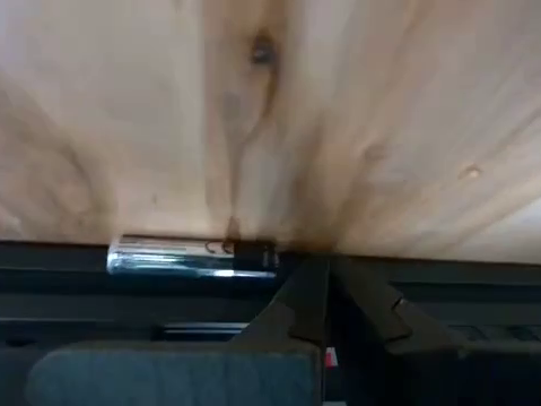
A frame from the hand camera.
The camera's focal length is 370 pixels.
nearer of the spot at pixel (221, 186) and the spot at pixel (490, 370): The spot at pixel (490, 370)
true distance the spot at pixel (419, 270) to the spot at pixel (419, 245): 1.1 centimetres
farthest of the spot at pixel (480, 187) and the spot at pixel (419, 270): The spot at pixel (419, 270)
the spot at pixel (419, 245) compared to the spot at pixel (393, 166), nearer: The spot at pixel (393, 166)
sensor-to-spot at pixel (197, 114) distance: 5.9 centimetres
